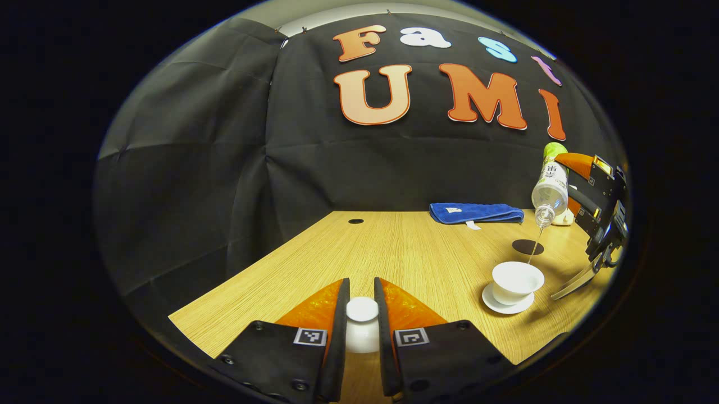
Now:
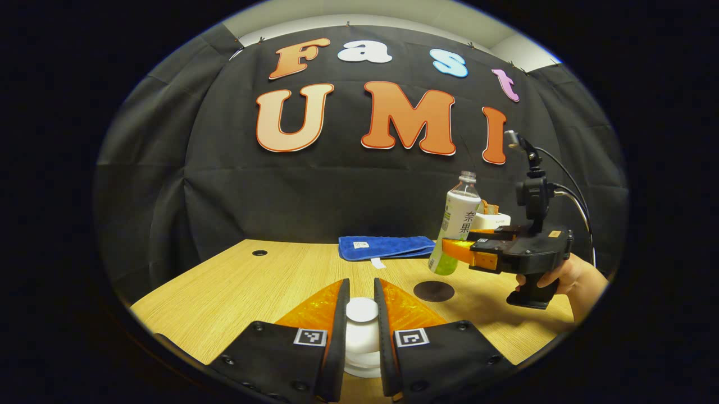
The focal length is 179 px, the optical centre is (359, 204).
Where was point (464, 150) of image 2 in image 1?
[533, 125]
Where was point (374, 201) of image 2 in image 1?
[464, 170]
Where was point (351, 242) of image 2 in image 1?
[443, 207]
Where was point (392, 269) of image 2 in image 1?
[487, 230]
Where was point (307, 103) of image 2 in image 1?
[389, 81]
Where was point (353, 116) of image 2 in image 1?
[435, 93]
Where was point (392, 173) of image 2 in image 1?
[477, 144]
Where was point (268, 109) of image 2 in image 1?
[349, 87]
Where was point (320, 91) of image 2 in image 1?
[399, 71]
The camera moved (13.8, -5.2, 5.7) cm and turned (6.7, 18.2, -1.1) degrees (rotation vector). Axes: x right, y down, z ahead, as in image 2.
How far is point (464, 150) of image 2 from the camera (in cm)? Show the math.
Match in image 1: (533, 125)
Lens distortion: too large to triangulate
Depth by eye: about 56.5 cm
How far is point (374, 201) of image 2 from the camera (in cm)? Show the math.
Match in image 1: (464, 170)
Lens distortion: too large to triangulate
Depth by eye: about 63.7 cm
